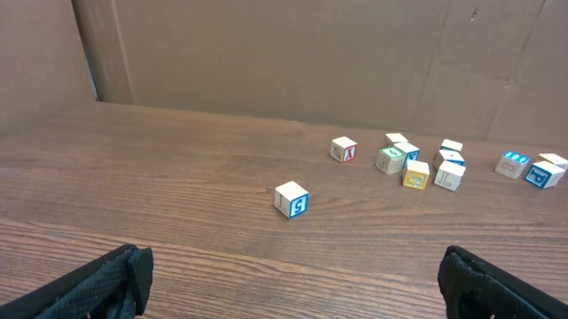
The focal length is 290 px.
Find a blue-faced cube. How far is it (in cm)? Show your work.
Location: (545, 173)
Edges: (538, 186), (550, 163)
Span in pixels = √((550 - 538)² + (186 - 163)²) = 26 px
Real span ≈ 3.9 cm
Depth = focal length · real span / span in pixels = 290 · 3.9 / 26 = 43.5 cm
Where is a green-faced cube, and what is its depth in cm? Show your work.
Location: (391, 158)
Edges: (377, 160), (404, 160)
Span in pixels = 404 - 377 = 27 px
Real span ≈ 4.0 cm
Depth = focal length · real span / span in pixels = 290 · 4.0 / 27 = 43.0 cm
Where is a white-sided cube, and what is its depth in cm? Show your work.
Location: (290, 195)
Edges: (278, 186), (305, 212)
Span in pixels = √((305 - 278)² + (212 - 186)²) = 37 px
Real span ≈ 4.7 cm
Depth = focal length · real span / span in pixels = 290 · 4.7 / 37 = 36.8 cm
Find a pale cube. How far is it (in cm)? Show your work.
Location: (343, 146)
Edges: (332, 143), (354, 154)
Span in pixels = √((354 - 332)² + (154 - 143)²) = 25 px
Real span ≈ 4.1 cm
Depth = focal length · real span / span in pixels = 290 · 4.1 / 25 = 47.6 cm
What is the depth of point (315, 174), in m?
0.45
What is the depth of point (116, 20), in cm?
61.2
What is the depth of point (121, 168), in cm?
43.6
